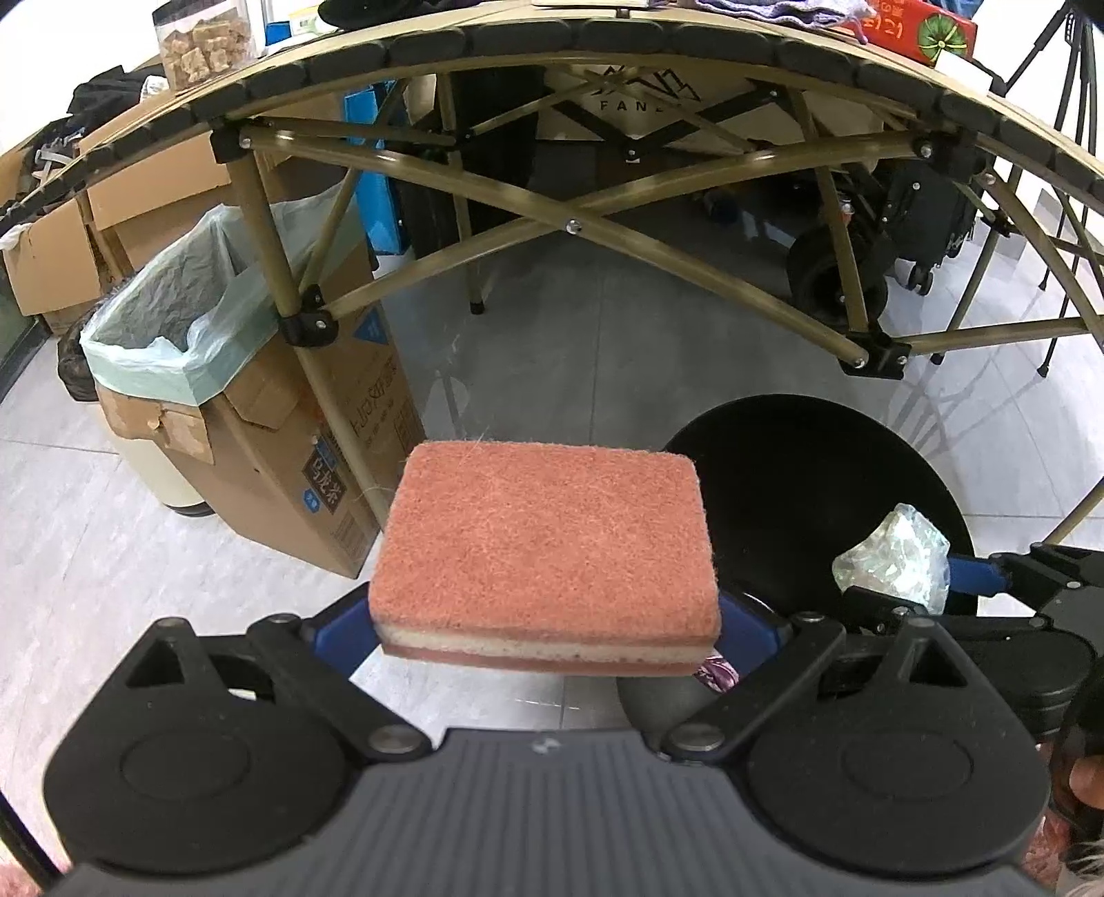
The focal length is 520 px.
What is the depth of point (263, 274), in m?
0.300
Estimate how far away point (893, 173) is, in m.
0.549
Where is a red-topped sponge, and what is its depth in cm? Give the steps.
Position in the image: (523, 555)
Opposite edges: (382, 548), (712, 567)
Span in the image = sqrt((712 - 382)**2 + (567 - 548)**2) = 331 px
Real span ~ 9.1 cm
Distance = focal length * real span / span in the image = 520 * 9.1 / 331 = 14.3 cm
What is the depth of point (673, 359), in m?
0.750
